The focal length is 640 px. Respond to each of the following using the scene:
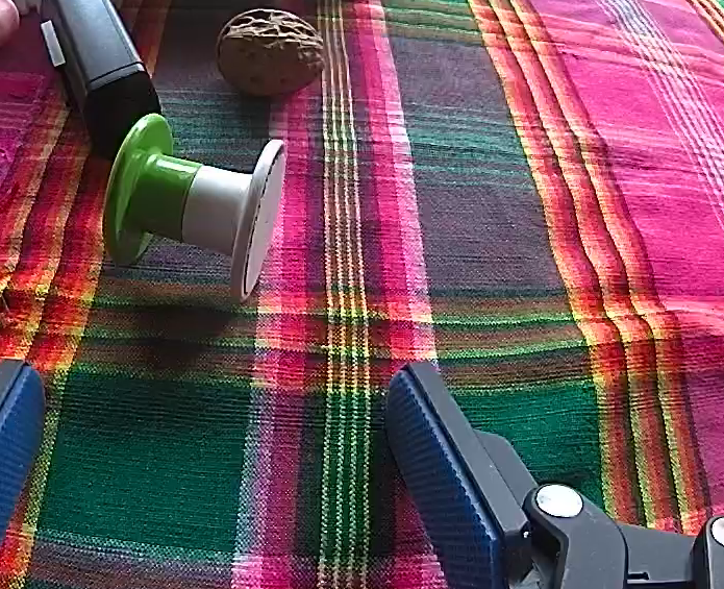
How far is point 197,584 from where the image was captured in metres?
0.103

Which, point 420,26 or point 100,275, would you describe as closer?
point 100,275

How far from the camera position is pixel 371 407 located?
130 mm

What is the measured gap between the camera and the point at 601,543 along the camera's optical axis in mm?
75

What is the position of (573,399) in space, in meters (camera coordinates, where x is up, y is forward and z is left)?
(-0.024, 0.138, -0.048)

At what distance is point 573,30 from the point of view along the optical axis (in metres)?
0.234

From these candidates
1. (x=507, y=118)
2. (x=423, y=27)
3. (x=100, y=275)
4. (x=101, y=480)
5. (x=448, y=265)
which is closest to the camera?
(x=101, y=480)

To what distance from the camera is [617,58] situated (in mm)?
228

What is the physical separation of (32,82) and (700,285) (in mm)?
206

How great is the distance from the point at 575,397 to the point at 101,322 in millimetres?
105

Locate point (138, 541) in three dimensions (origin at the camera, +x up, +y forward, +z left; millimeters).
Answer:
(-46, 105, 38)

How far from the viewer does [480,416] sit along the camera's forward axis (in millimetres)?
133

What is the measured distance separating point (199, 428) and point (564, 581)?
0.248ft

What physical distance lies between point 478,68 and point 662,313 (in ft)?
0.336

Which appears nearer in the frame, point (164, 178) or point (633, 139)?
point (164, 178)

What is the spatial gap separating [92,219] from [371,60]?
0.105 meters

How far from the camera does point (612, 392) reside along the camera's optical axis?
140 mm

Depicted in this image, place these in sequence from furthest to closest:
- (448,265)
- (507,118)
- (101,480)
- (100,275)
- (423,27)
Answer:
1. (423,27)
2. (507,118)
3. (448,265)
4. (100,275)
5. (101,480)

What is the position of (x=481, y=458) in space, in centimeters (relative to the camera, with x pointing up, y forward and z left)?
(-2.4, 9.2, -1.8)

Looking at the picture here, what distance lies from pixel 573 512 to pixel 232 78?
139mm

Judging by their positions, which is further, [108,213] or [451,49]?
[451,49]

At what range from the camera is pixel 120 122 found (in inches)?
5.63

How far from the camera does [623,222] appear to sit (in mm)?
176
